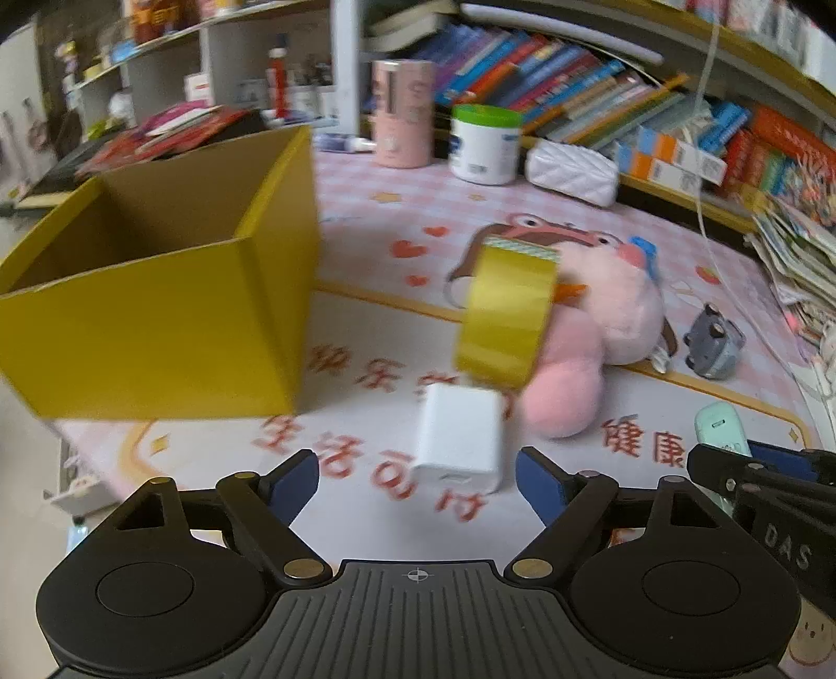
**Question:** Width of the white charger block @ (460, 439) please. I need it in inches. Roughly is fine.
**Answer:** 2 in

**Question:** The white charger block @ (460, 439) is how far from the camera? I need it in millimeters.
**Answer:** 192 mm

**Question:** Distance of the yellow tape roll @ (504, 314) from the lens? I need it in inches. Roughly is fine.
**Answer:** 8 in

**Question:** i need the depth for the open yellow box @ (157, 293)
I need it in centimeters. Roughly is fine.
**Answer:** 14 cm

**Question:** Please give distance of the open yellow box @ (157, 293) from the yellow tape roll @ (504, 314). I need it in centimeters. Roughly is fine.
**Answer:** 17 cm

